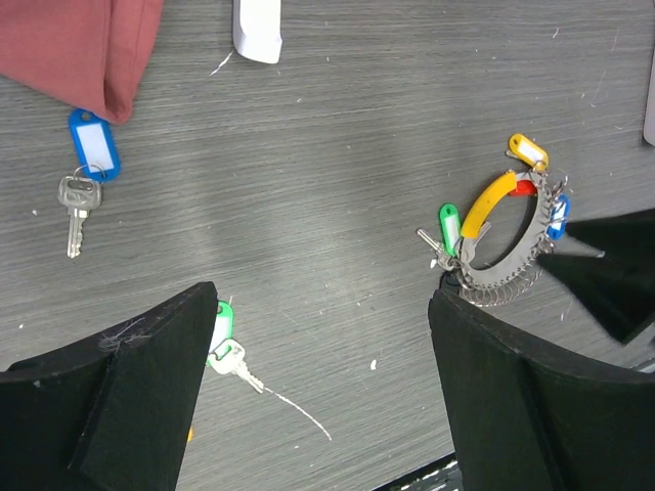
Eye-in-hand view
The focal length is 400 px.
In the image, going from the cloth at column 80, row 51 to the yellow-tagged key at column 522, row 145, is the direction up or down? down
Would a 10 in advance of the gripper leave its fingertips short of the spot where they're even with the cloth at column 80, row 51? no
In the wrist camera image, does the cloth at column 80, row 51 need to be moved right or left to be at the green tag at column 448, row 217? right
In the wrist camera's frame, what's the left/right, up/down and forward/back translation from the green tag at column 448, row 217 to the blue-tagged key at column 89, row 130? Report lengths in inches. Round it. left by 10 in; up by 2 in; back by 4 in
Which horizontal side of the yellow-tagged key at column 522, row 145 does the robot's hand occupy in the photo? left
